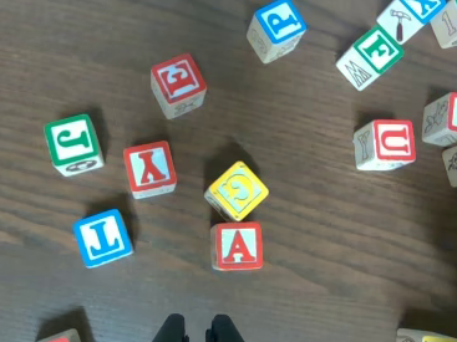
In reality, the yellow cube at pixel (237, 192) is 0.034 meters wide.
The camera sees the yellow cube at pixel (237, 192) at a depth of 0.268 meters.
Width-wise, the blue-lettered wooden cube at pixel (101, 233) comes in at 0.030 meters.
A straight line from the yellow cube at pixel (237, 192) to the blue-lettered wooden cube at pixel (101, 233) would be 0.091 meters long.
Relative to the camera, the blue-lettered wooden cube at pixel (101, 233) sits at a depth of 0.255 meters.
